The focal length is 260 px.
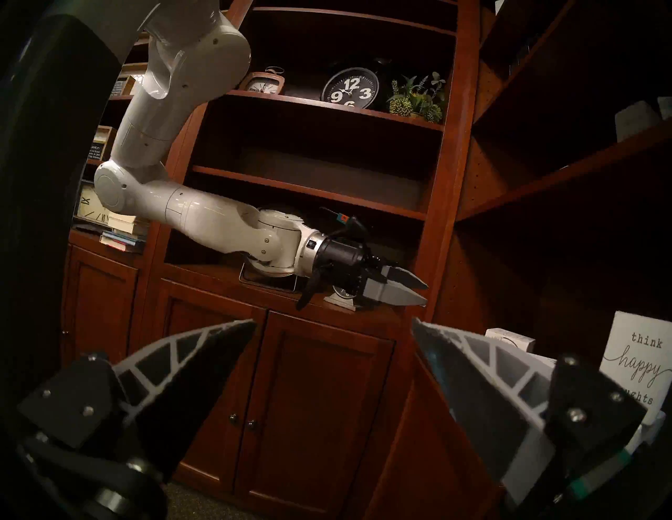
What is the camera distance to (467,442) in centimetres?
27.1

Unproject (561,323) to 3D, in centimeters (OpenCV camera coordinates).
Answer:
(52.2, 15.6, 50.0)

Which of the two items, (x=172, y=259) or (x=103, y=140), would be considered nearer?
(x=172, y=259)

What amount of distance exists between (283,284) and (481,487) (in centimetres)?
69.0

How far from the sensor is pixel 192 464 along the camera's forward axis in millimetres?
698

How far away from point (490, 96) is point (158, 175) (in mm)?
804

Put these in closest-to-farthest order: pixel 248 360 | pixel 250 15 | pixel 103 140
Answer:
pixel 248 360 → pixel 250 15 → pixel 103 140

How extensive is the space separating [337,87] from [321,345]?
2.754 ft

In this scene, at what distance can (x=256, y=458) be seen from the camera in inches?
26.46

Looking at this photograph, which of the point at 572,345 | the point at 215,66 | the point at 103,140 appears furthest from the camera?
the point at 103,140

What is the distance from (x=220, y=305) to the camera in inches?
27.13

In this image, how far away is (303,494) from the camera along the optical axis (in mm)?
658

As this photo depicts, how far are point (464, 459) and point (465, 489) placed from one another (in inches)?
1.50

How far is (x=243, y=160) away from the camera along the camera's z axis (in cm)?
98.9

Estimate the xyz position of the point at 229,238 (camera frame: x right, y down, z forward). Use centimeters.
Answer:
(-16.2, -2.7, 39.4)

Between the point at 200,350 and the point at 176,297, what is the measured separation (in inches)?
29.88

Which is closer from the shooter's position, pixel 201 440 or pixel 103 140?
pixel 201 440

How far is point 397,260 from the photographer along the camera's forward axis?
893 millimetres

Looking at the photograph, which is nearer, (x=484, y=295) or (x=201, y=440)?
(x=484, y=295)

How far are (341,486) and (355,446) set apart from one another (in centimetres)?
14.9

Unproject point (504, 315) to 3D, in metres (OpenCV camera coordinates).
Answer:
(0.439, 0.153, 0.605)

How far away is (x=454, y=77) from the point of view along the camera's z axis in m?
0.632

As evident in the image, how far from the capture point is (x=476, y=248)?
1.997ft
